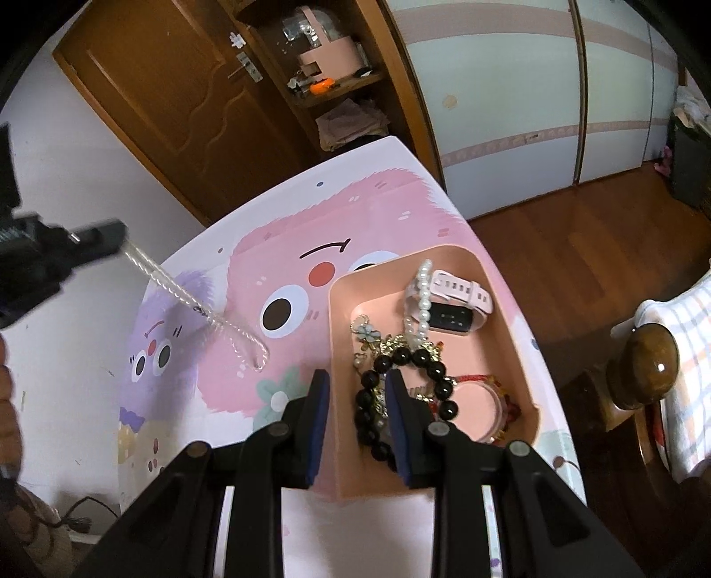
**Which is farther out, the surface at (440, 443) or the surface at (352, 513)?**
The surface at (352, 513)

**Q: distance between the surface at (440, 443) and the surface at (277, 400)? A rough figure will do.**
Approx. 21 centimeters

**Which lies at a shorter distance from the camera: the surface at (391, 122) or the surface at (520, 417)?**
The surface at (520, 417)

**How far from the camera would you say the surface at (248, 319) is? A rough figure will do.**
Approx. 32 centimeters

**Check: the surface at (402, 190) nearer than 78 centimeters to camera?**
Yes

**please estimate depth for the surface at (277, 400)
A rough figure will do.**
Approx. 25 centimeters

